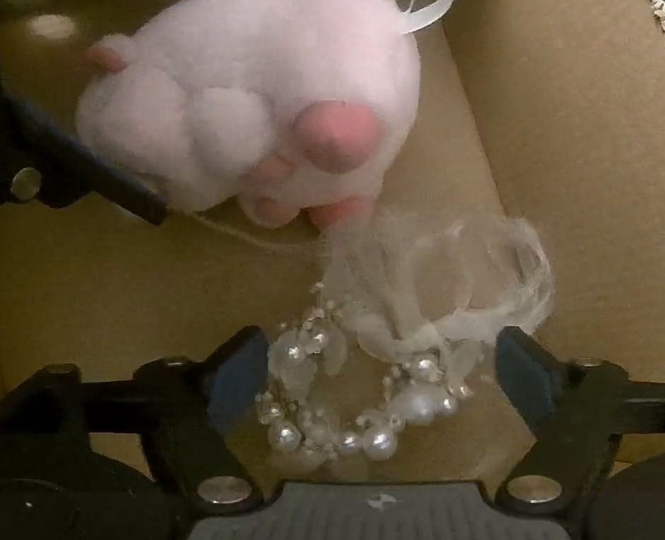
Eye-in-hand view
I'm wondering how far the box wall at 572,95 is from the point at 396,342. -> The point at 396,342 and the box wall at 572,95 sit about 101 mm from each other.
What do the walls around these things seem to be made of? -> They seem to be made of brown cardboard.
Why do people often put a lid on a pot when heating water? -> A lid traps heat and steam, so the water boils sooner.
what depth is the point at 396,342 at -> The point at 396,342 appears at a camera distance of 179 mm.
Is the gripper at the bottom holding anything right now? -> No, its jaws are open on either side of a beaded band and don't appear to be gripping anything.
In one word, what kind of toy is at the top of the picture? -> Plush
farther from camera: the plush at 255,95 than the box wall at 572,95? Yes or no? -> No.
Check if the spot at 258,72 is closer to camera than the spot at 130,232. Yes or no? -> Yes.
